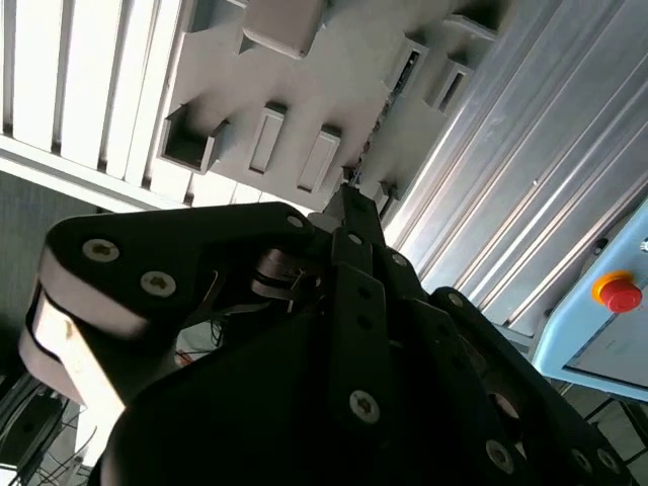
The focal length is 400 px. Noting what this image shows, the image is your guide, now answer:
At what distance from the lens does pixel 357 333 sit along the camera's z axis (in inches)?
3.29

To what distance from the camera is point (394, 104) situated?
0.311 meters

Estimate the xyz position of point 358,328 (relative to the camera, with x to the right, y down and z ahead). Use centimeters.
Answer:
(0.8, 1.9, 8.5)

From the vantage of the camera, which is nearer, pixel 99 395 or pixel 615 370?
pixel 99 395

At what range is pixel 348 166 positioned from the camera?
13.39 inches

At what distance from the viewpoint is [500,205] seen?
1.186 feet

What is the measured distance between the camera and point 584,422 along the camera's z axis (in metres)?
0.096

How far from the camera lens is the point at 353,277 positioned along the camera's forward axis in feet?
0.331

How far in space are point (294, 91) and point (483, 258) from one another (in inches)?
9.42

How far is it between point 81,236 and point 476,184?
1.092 feet

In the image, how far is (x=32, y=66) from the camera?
0.312m

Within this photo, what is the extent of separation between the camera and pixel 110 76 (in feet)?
1.030

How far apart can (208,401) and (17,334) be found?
2.065 m

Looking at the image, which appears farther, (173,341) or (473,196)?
(473,196)

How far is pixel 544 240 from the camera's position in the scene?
0.379 meters

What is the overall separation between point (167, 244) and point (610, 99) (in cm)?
35.9

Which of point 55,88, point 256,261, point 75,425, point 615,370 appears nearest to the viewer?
point 256,261

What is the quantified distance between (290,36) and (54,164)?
29.8cm

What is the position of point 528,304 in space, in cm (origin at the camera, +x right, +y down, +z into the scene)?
(21.7, 6.8, 42.2)

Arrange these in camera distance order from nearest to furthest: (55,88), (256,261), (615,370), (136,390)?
1. (136,390)
2. (256,261)
3. (55,88)
4. (615,370)

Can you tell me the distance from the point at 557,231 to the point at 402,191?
15.5 cm

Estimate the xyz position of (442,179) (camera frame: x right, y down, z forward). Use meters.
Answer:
(0.105, -0.052, 0.350)

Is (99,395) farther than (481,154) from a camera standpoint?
No
